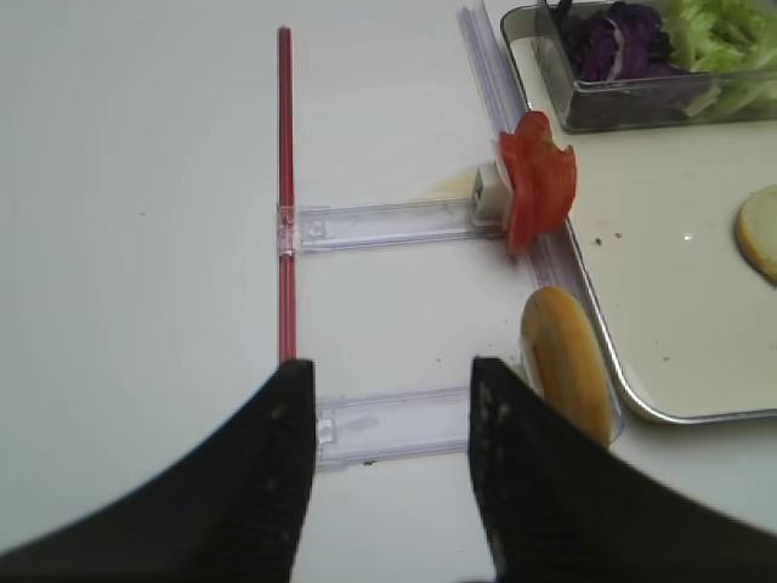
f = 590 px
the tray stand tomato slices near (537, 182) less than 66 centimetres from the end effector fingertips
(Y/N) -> Y.
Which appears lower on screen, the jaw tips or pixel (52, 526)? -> Pixel (52, 526).
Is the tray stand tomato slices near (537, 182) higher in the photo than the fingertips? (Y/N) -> Y.
